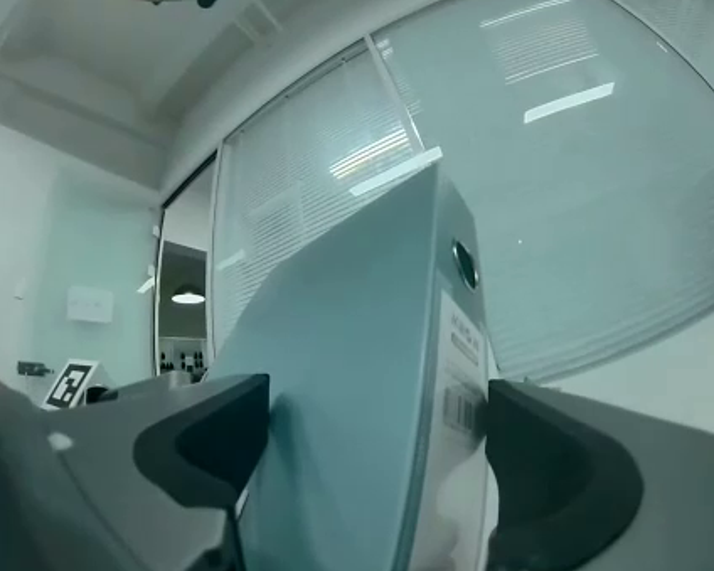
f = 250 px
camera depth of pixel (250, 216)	108.9 centimeters.
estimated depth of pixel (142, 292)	150.8 centimeters.
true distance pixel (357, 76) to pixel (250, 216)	79.4 centimeters.
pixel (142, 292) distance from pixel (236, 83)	162.1 centimeters.
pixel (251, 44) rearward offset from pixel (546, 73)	93.3 centimeters.
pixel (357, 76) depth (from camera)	90.3 centimeters.
